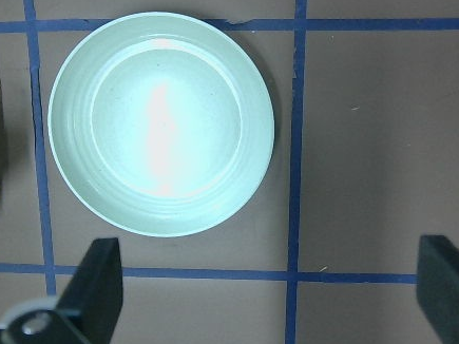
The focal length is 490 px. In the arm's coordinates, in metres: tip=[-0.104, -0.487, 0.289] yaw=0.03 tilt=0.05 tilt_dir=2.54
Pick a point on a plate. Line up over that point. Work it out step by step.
Plate: at (159, 118)
Spot straight below the gripper: (265, 116)
Offset right in the image ≈ -0.094 m
Offset up in the image ≈ -0.002 m
Image right, in the arm's axes = (cos(yaw), sin(yaw)) = (cos(0.03), sin(0.03)) = (1.000, 0.030)
Image up, in the arm's axes = (-sin(yaw), cos(yaw)) = (-0.030, 1.000)
Move = offset right × image right + offset up × image up = -0.094 × (1.000, 0.030) + (-0.002) × (-0.030, 1.000) = (-0.094, -0.005) m
Target = tip + move = (-0.104, -0.487) + (-0.094, -0.005) = (-0.198, -0.492) m
Length of the move = √((-0.094)² + (-0.005)²) = 0.094 m
Lined up to begin with (within 0.02 m)? 0.094 ≥ 0.02, so no
